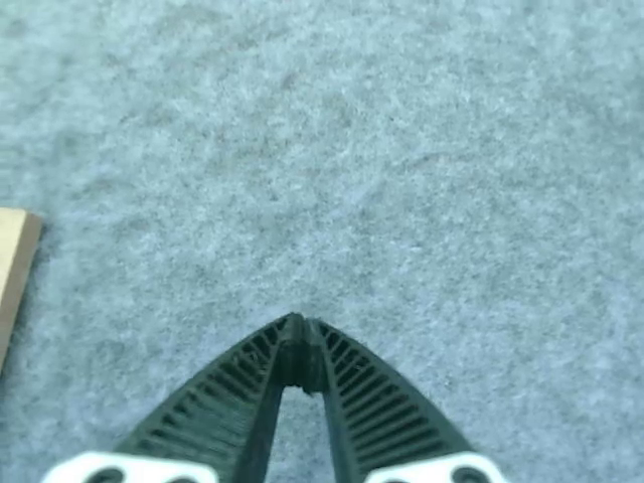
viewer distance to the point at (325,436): 14 cm
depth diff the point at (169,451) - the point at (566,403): -6 cm
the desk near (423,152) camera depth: 16 cm
